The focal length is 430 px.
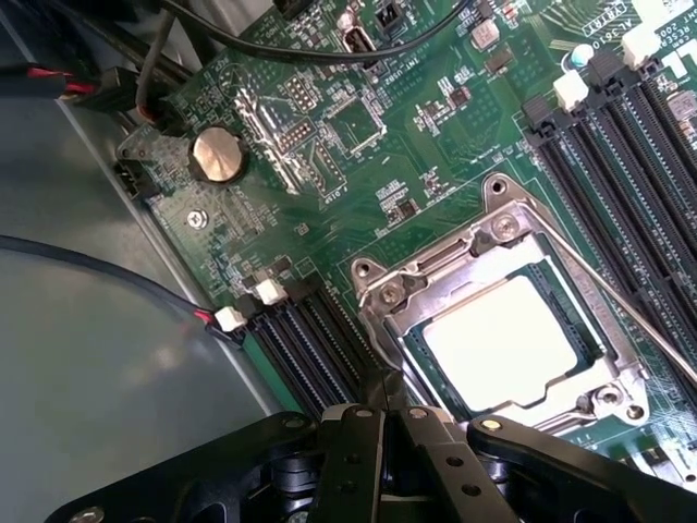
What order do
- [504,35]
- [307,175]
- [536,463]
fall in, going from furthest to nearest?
[307,175] > [504,35] > [536,463]

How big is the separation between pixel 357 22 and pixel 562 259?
10.4 centimetres

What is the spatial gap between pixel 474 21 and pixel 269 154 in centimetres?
8.3

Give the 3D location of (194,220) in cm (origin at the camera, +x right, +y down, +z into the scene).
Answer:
(-6.2, -1.8, 17.3)

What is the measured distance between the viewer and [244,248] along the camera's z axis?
0.172 m

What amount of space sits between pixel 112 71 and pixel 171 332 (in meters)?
0.088

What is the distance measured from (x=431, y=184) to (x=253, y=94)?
7.4 cm

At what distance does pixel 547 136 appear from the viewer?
0.429 feet

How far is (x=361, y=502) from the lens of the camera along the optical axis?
0.236ft

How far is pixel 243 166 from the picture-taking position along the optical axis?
0.529 ft

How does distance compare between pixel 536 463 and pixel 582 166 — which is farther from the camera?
pixel 582 166

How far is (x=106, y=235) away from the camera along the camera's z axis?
6.01 inches

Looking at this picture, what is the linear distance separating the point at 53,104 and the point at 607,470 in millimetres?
211

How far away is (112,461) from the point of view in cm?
11.2

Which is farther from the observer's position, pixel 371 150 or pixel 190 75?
pixel 190 75

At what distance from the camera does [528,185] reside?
5.69 inches

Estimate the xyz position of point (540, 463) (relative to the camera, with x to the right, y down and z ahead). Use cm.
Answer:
(4.1, 4.1, 8.9)

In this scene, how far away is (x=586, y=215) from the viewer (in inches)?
5.53

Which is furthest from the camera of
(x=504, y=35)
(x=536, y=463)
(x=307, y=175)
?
(x=307, y=175)

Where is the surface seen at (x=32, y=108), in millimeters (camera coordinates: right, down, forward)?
(-114, -57, 153)

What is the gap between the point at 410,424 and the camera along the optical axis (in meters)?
0.106

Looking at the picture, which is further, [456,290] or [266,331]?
[266,331]

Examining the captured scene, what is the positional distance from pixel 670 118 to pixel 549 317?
0.071m
